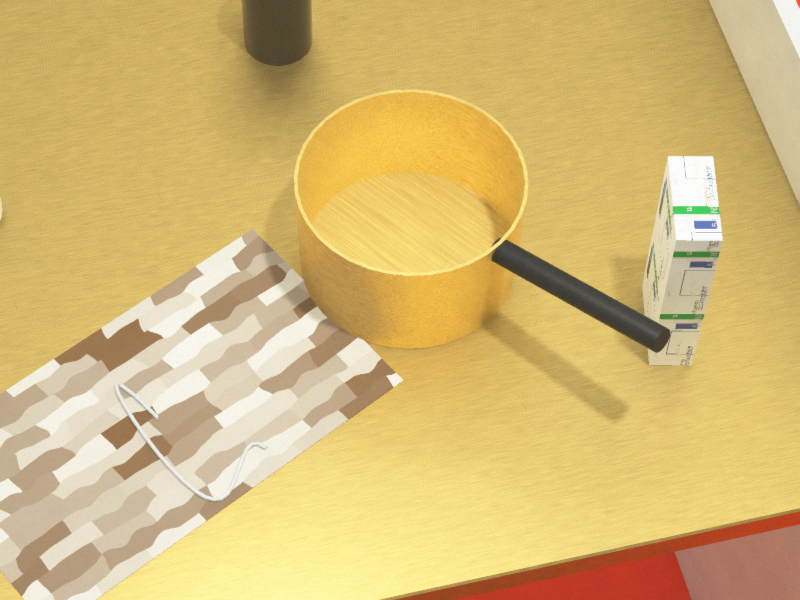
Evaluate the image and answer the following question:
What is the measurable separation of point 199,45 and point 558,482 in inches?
22.76

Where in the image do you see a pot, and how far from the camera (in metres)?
(425, 216), 1.904 metres

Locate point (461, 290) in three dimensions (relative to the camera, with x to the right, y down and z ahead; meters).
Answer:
(0.052, -0.008, 1.768)

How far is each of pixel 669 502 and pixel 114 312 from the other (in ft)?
1.674

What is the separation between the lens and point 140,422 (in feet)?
5.842

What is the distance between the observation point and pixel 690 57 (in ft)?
6.640

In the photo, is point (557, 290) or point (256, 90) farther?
point (256, 90)

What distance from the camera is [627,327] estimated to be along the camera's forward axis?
1.681 m

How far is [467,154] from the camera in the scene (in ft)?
6.189

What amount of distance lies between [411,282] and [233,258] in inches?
8.35

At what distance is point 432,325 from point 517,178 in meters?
0.149

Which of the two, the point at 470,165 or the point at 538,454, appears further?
the point at 470,165

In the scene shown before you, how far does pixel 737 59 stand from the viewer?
2017 mm

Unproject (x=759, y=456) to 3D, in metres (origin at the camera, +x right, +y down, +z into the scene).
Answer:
(0.304, 0.132, 1.774)

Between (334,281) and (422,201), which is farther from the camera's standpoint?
(422,201)

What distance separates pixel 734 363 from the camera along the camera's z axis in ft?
5.993

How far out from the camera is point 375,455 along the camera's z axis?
1.768 meters

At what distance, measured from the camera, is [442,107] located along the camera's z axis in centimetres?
185.2
